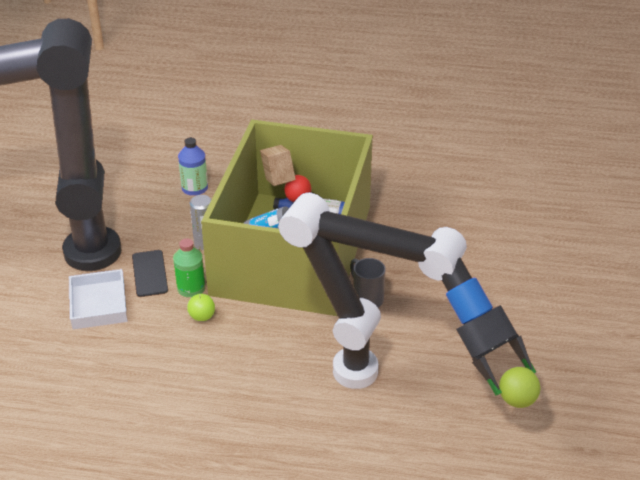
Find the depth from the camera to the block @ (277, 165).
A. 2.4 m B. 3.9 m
A
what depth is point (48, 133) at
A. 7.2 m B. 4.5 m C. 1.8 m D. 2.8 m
D
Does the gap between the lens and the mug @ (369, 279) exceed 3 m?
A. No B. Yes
A
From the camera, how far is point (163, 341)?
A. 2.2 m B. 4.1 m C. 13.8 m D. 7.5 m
A
